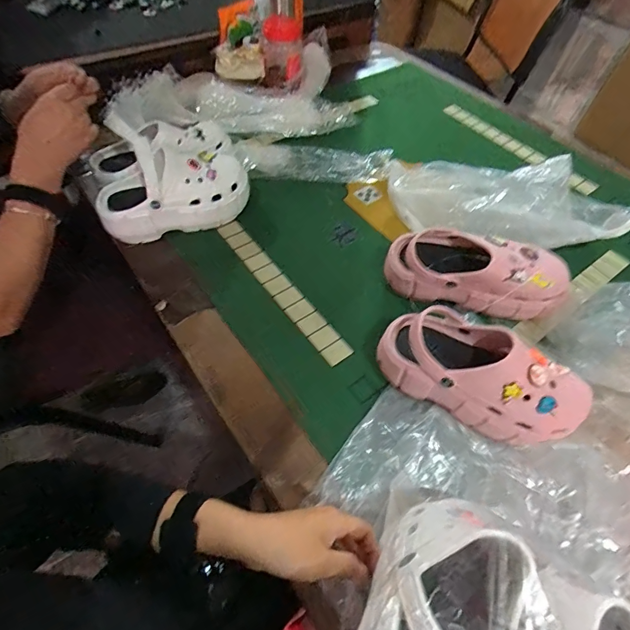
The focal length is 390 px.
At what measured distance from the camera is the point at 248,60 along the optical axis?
0.898 m

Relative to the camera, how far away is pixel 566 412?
457 mm

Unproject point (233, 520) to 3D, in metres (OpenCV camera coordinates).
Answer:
(-0.072, 0.182, 0.347)

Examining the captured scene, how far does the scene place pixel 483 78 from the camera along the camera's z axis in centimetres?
161.7

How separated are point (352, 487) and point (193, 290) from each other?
38.0 cm

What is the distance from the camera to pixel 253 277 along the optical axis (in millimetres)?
641

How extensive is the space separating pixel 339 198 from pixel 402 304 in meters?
0.257

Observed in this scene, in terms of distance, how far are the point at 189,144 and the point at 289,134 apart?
0.768 ft

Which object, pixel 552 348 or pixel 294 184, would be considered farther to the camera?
pixel 294 184

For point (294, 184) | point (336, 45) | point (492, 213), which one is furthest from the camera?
point (336, 45)

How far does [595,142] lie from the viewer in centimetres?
176.6

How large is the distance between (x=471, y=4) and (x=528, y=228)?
176.7 centimetres

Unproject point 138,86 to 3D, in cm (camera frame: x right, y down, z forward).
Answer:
(-38.4, -49.8, 85.3)

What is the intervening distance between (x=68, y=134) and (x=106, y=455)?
0.791 metres

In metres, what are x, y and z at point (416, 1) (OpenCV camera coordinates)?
(0.520, -1.611, 2.014)

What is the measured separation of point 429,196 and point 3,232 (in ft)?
2.147

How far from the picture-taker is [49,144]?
0.542 metres

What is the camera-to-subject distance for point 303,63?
3.118 feet

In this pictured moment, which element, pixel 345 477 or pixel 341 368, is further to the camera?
pixel 341 368

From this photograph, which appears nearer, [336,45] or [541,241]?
[541,241]

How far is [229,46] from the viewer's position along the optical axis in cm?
91.0

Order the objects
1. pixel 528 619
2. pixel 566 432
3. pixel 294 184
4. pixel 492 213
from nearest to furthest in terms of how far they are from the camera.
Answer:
pixel 528 619
pixel 566 432
pixel 492 213
pixel 294 184

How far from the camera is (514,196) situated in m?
0.614
